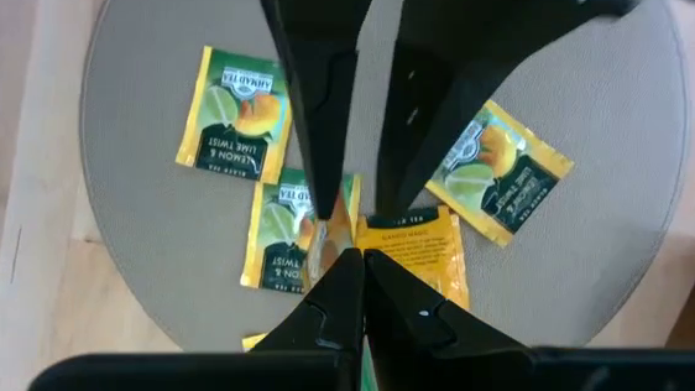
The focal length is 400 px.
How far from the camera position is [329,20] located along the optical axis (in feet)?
0.265

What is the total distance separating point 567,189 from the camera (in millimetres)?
248

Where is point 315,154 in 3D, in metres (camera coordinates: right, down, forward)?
(-0.008, -0.011, 0.105)

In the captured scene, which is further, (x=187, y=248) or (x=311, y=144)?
(x=187, y=248)

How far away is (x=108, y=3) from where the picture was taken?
25.6 cm

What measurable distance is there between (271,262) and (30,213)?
16.2 centimetres

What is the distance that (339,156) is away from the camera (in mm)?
107

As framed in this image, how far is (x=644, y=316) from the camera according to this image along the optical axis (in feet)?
0.806

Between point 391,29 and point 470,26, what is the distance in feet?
0.561

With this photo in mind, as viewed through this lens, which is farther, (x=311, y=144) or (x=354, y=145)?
(x=354, y=145)

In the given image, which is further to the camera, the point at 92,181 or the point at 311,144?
the point at 92,181

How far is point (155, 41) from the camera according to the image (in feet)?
0.833

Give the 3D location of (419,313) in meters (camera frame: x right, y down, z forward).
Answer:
(0.013, 0.021, 0.070)

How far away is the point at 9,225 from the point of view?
0.251 metres

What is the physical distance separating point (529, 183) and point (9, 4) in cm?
35.2

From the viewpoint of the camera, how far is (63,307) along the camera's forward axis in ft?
0.815

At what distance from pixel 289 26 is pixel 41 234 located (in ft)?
0.851

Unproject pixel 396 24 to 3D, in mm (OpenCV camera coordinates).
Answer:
(30, -106, 252)

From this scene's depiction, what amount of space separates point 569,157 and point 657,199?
5.8cm

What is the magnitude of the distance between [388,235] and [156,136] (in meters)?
0.159

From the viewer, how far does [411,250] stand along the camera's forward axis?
241mm
